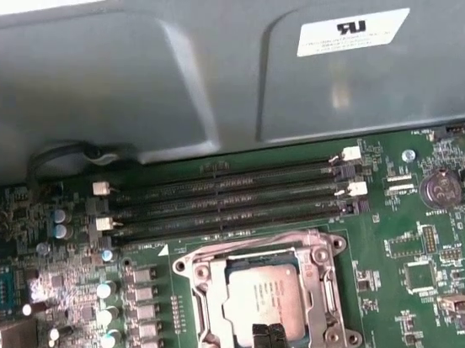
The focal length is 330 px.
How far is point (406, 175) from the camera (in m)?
0.20
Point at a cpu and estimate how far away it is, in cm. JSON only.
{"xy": [264, 298], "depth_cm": 18.7}
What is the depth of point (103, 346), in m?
0.19
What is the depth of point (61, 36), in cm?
8.8
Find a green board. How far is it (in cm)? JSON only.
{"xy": [413, 245], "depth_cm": 19.8}
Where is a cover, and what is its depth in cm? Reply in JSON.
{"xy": [318, 289], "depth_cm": 18.9}
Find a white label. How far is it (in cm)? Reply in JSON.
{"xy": [354, 33], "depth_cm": 9.8}
